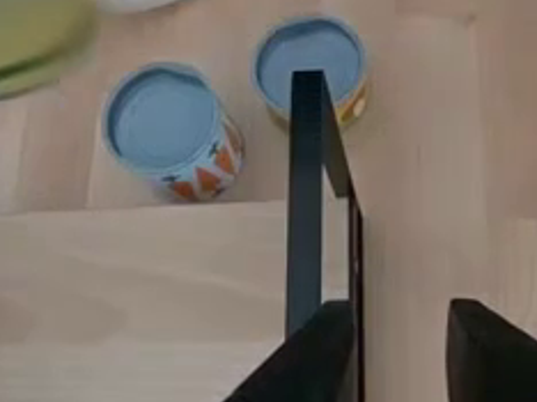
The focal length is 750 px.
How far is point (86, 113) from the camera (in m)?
0.463
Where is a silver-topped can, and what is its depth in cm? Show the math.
Position in the image: (170, 132)
Edge pixels: (123, 81), (229, 187)
Apparent size = √((229 − 123)² + (187 − 81)²) = 150 px
Actual size ≈ 8.0 cm
Distance from the camera = focal length × actual size ÷ apparent size = 750 × 8.0 ÷ 150 = 40.0 cm
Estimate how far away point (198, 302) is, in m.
0.369
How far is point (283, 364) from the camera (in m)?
0.082
